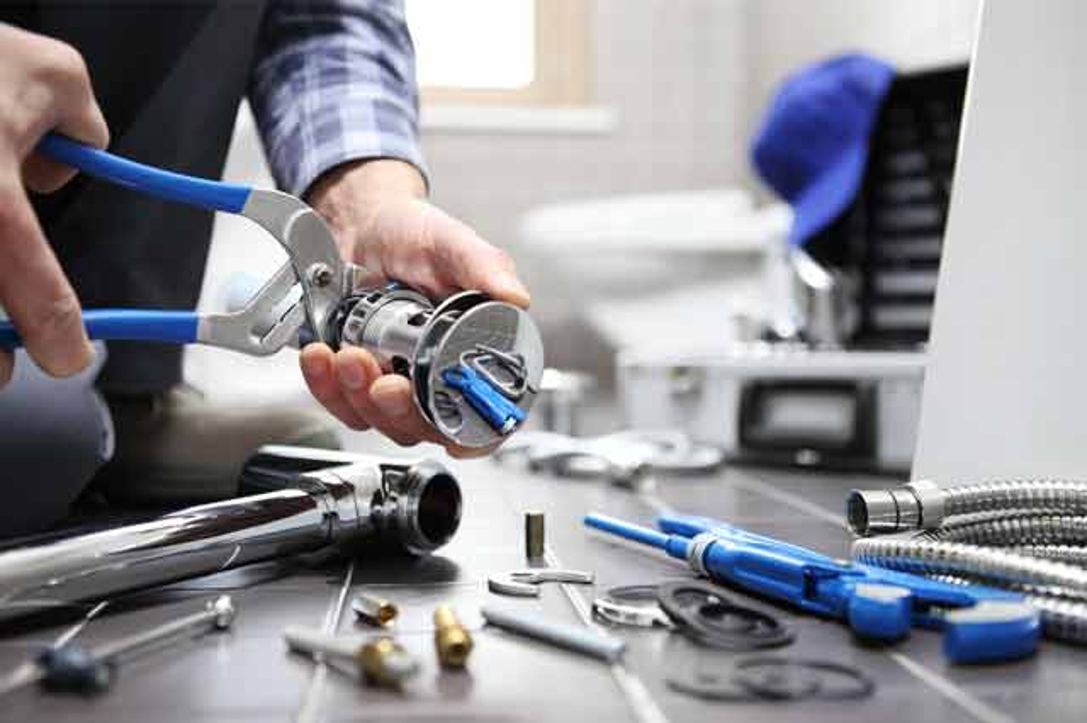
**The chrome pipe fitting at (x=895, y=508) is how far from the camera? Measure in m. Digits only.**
0.829

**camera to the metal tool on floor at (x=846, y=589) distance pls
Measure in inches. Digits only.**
29.0

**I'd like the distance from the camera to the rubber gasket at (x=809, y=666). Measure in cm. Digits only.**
68.3

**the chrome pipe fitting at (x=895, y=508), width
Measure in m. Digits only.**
0.021

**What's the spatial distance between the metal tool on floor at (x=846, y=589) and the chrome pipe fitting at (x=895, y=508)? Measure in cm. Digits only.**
10.5

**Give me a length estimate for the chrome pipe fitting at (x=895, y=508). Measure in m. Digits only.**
0.047

